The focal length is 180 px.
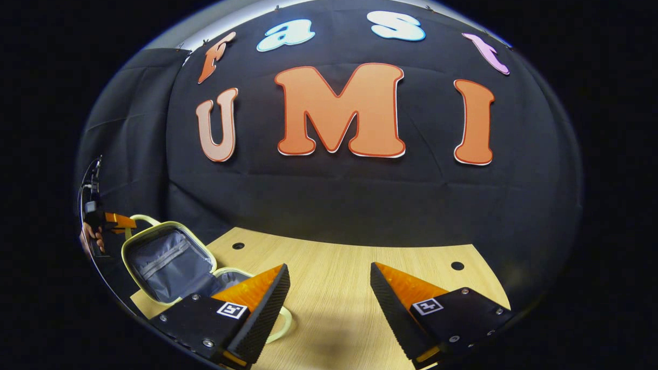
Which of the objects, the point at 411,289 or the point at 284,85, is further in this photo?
the point at 284,85

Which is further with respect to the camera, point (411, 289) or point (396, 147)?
point (396, 147)

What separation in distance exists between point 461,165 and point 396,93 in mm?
288

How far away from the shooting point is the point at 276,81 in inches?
16.86

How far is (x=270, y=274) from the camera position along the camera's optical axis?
119mm

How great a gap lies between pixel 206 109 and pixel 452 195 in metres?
0.971

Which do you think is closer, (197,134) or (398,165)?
(398,165)

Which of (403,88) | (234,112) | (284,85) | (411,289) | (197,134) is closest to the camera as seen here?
(411,289)

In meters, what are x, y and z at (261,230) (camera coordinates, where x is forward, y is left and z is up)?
(0.683, 0.288, -0.219)

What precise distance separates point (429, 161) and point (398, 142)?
10.6 cm

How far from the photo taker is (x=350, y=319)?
0.296 metres

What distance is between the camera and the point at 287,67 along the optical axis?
410 millimetres

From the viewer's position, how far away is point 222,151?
55.6 cm

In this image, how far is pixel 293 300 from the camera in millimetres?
366

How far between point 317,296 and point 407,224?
0.376 m

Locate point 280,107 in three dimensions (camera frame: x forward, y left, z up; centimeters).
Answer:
(45.6, 14.3, 26.1)

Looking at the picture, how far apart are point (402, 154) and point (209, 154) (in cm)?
69.7

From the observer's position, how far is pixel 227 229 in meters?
0.727

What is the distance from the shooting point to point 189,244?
44.0 centimetres

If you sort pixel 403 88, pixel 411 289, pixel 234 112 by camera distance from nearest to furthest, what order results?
pixel 411 289
pixel 403 88
pixel 234 112

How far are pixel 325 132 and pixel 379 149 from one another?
6.00 inches

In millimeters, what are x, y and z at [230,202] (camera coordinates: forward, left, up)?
(647, 415, -82)

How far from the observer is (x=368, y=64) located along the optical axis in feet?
1.168
